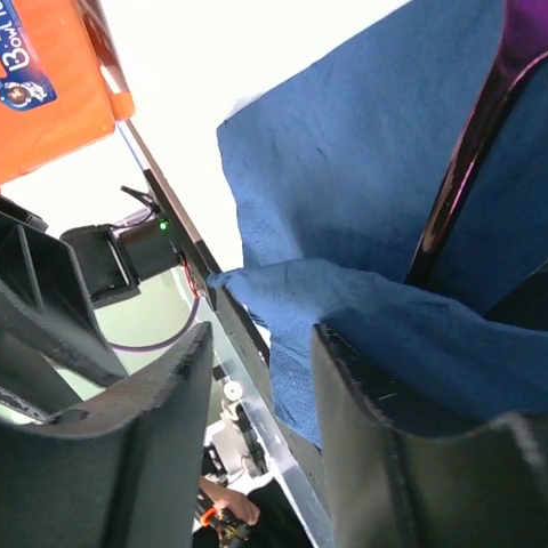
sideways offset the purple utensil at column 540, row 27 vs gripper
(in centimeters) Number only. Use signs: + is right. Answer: 3.6
